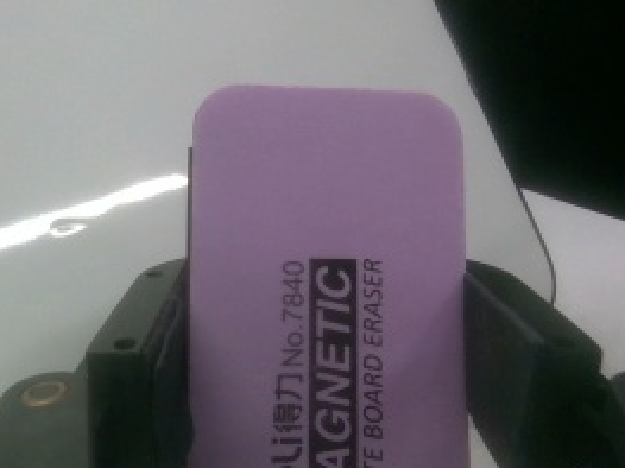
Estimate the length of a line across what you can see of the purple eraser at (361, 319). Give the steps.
Actual size ≈ 4.5 cm
Edge pixels: (191, 319), (462, 319)
Size in pixels = 462 - 191 = 271 px
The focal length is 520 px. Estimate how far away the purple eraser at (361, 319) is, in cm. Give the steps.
Depth = focal length · actual size / size in pixels = 520 · 4.5 / 271 = 8.6 cm
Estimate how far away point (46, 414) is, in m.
0.06
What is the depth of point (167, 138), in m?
0.21
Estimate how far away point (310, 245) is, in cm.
8.6
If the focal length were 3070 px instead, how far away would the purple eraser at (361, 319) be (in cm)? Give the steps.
Depth = focal length · actual size / size in pixels = 3070 · 4.5 / 271 = 51.0 cm
